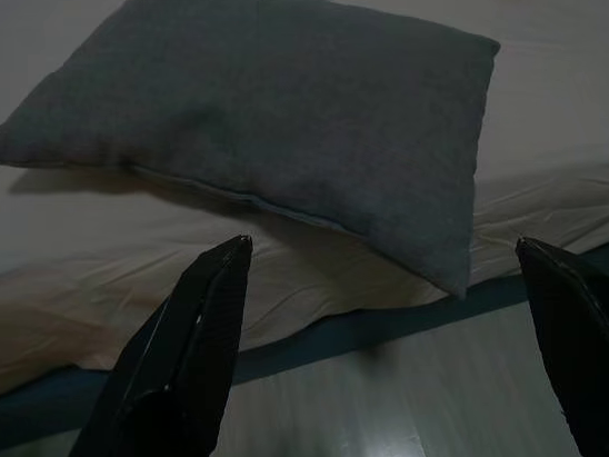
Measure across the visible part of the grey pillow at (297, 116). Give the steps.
Real span ≈ 36.6 cm
Edge pixels: (73, 53), (474, 166)
Apparent span = sqrt((474 - 73)^2 + (166 - 53)^2) = 417 px
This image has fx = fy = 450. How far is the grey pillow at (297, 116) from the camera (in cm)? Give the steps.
Distance from the camera = focal length * real span / apparent span = 450 * 36.6 / 417 = 39.5 cm
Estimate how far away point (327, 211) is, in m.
0.351
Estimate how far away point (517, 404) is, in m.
0.724
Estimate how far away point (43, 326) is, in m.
0.438
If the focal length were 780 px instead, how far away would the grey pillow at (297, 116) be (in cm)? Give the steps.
Distance from the camera = focal length * real span / apparent span = 780 * 36.6 / 417 = 68.5 cm
